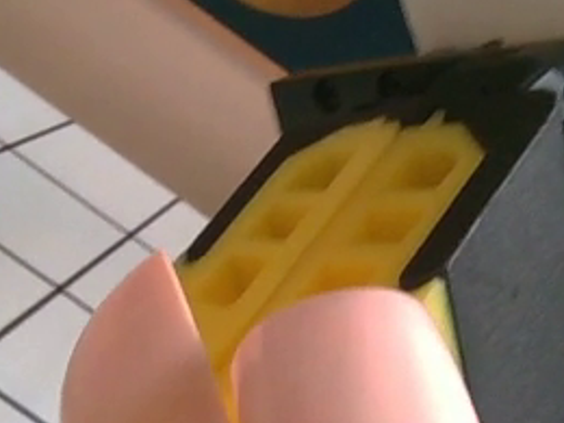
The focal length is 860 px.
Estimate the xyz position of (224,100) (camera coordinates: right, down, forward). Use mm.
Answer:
(-46, -89, 725)

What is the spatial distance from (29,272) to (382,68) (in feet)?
1.242

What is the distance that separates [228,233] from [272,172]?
15 millimetres

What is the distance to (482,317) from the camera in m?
0.106

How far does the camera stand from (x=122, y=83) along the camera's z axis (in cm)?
74.1

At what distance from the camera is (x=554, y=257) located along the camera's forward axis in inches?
4.60

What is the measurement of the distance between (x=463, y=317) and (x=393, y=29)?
1.969 ft

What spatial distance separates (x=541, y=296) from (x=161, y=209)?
0.547 metres

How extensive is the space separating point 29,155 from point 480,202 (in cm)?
53.2

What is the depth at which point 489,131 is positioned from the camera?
120mm

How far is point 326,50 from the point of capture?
0.696 meters

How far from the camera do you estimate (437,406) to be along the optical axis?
2.88 inches

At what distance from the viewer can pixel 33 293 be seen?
18.88 inches

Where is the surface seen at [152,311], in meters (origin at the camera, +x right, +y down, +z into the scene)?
(-0.013, 0.010, 0.089)

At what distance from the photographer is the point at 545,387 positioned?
0.380ft

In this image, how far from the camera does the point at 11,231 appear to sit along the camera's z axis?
0.518 m

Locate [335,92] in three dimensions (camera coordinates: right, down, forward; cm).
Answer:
(1.0, -2.3, 17.0)
